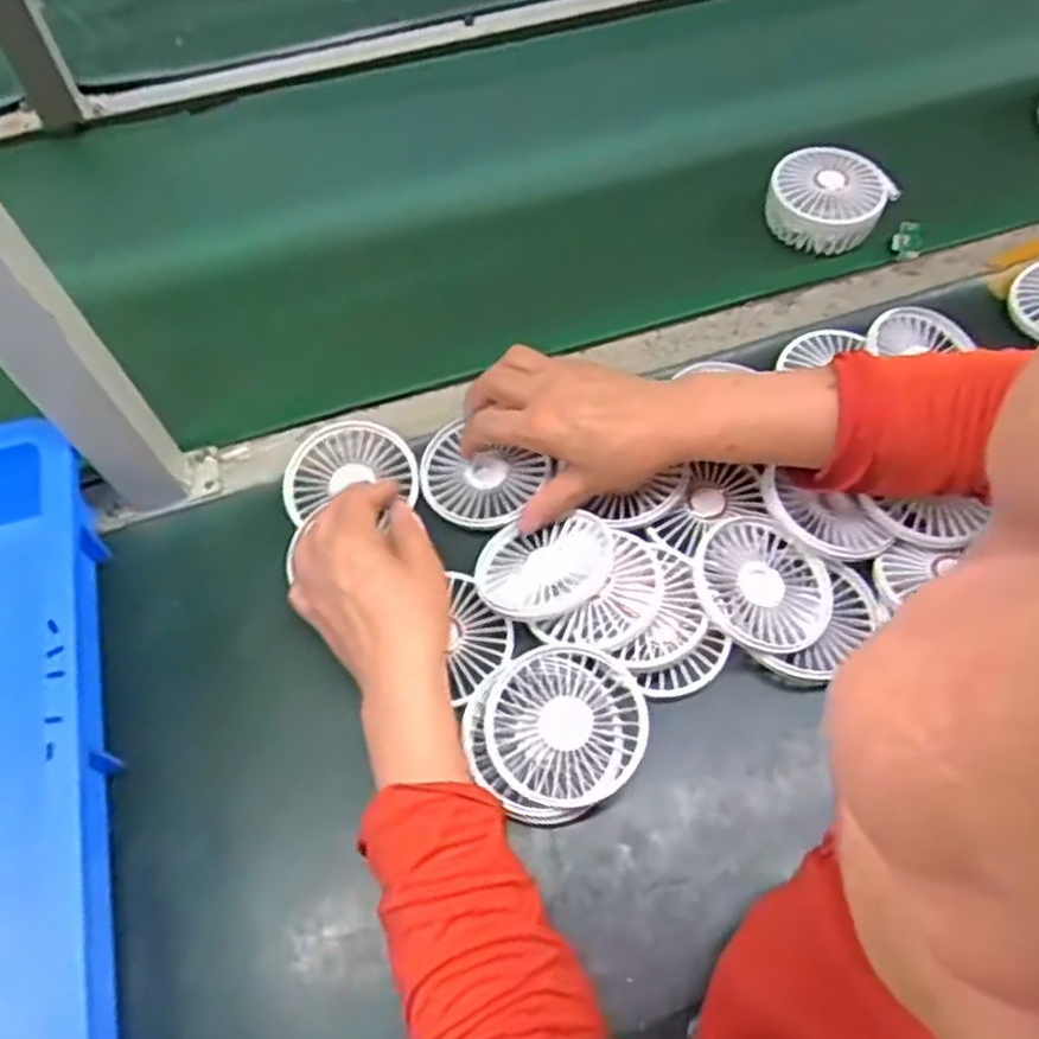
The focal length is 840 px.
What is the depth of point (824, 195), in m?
0.667
